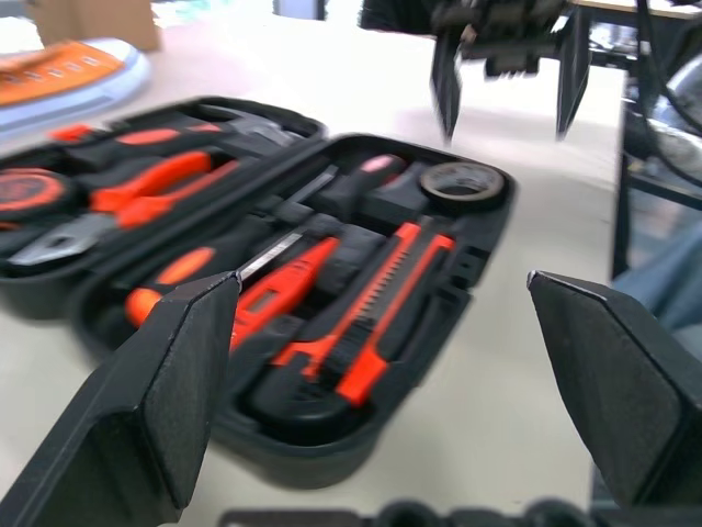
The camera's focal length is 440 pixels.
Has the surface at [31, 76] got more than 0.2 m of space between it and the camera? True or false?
true

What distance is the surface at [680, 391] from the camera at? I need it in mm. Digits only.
58

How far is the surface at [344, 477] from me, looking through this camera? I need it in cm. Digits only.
14.0

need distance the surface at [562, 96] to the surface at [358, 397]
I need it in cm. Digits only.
23.4

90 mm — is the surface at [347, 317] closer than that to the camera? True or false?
false

